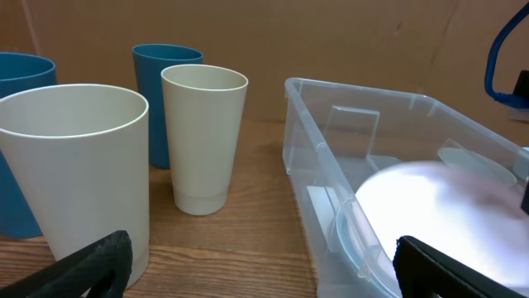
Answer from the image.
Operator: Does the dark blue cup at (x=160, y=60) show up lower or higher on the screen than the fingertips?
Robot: higher
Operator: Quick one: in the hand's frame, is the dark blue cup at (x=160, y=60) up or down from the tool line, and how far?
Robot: up by 2.8 cm
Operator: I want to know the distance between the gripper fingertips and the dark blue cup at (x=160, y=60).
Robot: 28.5 cm
